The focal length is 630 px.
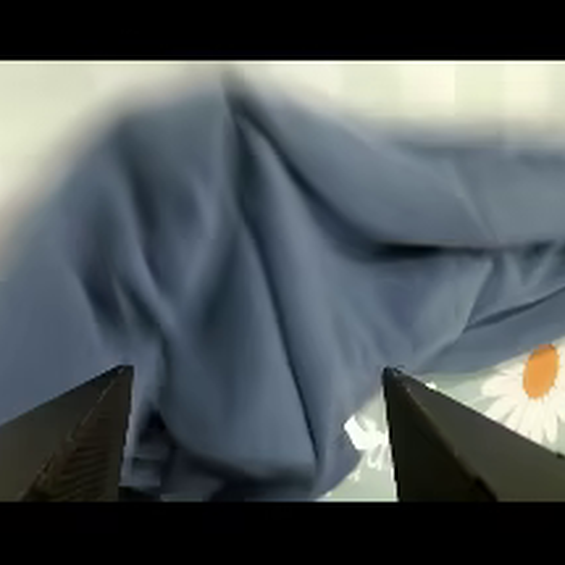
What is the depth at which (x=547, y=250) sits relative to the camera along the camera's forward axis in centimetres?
41.0

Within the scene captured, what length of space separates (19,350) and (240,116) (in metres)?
0.134

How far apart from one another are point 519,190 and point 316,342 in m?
0.166

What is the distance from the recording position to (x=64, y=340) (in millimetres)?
250

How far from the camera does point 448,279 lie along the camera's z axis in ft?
1.192

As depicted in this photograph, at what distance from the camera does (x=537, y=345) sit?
1.384ft

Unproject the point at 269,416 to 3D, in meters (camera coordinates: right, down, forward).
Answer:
(-0.007, 0.066, 0.312)

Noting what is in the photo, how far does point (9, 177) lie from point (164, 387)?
11.0 centimetres

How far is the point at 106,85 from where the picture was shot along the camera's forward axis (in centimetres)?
24.2

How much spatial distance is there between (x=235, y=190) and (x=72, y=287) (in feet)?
0.270

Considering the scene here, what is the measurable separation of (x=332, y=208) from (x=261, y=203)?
0.134 feet

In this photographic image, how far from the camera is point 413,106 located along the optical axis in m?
0.328

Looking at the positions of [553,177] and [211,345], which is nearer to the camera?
[211,345]

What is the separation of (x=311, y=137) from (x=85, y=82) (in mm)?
107

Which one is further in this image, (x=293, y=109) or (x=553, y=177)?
(x=553, y=177)

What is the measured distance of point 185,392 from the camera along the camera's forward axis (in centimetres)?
28.4

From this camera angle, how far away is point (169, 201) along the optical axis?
265 millimetres

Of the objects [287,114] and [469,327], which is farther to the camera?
[469,327]

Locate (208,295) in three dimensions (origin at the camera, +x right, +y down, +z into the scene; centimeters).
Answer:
(-3.3, 0.6, 28.3)

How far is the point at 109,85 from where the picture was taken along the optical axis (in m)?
0.243

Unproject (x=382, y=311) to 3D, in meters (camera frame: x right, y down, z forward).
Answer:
(0.054, 0.016, 0.343)
